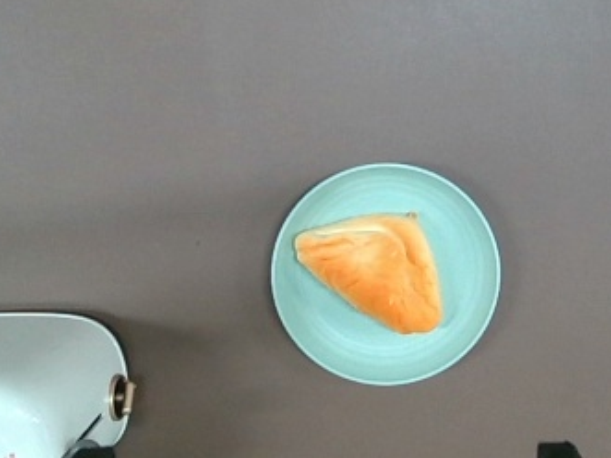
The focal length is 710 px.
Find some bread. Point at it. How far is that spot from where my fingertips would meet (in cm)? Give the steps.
Where the fingertips would meet: pixel (334, 440), depth ≈ 15.5 cm
Bread: pixel (377, 259), depth ≈ 59.5 cm
Forward = object depth - fingertip depth = 59.5 - 15.5 = 44.0 cm
Right of the fingertips ≈ 0.9 cm
Down from the fingertips ≈ 0.0 cm
Total distance = sqrt(forward^2 + right^2 + down^2) = sqrt(44.0^2 + 0.9^2 + 0.0^2) = 44.0 cm
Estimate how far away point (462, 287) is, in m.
0.635
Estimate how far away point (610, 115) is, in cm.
62.5
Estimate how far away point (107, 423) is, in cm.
59.9
